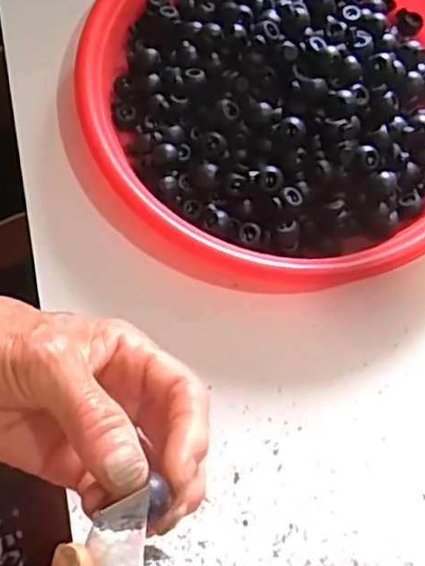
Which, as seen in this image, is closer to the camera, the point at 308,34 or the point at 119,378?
the point at 119,378

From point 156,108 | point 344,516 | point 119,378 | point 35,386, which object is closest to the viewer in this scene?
point 35,386

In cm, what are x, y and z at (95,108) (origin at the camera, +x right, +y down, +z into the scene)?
(-6.6, -9.9, 35.3)

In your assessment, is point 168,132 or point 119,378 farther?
point 168,132

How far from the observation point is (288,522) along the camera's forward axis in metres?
0.342

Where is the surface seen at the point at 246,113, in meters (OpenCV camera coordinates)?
(0.020, -0.099, 0.367)

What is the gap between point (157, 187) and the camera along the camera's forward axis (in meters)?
0.368

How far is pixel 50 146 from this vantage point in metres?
0.535

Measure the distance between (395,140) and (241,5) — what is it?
0.409ft

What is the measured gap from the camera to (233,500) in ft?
1.124

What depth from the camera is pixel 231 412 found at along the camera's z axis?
0.353 metres

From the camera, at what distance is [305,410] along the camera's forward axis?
14.07 inches

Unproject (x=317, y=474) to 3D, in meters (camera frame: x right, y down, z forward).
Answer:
(0.054, 0.098, 0.349)

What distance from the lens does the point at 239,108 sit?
366 millimetres

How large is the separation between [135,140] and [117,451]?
0.696ft

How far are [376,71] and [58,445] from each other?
272 millimetres

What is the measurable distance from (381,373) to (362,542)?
0.086m

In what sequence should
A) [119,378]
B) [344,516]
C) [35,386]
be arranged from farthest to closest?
[344,516]
[119,378]
[35,386]

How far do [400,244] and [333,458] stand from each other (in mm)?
120

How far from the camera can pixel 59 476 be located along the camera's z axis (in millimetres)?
274

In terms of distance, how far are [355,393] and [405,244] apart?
0.282ft

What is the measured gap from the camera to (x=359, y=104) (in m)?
0.369
